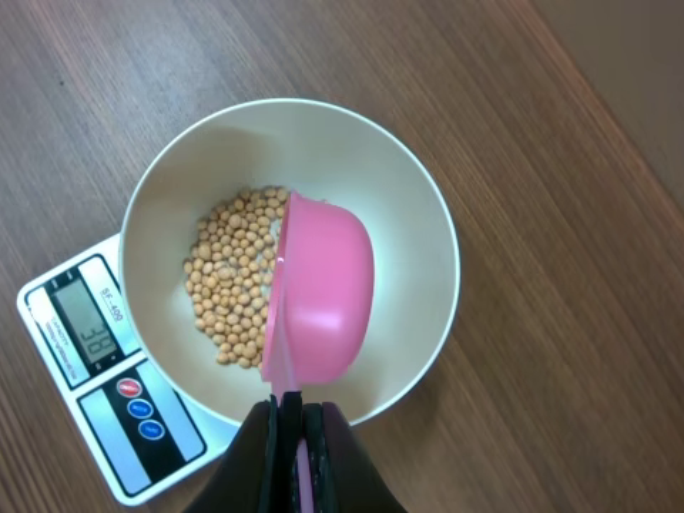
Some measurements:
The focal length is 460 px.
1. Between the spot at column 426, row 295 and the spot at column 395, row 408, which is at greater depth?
The spot at column 395, row 408, by depth.
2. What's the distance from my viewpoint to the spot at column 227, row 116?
The camera is 23.1 cm from the spot at column 227, row 116.
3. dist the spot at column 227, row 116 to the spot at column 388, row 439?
Around 23.3 cm, point to point.
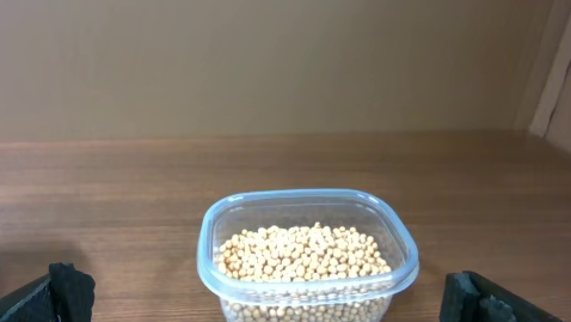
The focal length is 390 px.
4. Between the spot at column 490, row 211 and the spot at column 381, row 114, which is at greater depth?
The spot at column 381, row 114, by depth.
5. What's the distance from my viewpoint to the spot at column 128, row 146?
The camera is 58.2 cm from the spot at column 128, row 146.
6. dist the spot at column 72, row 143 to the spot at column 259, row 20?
Around 34.6 cm, point to point.
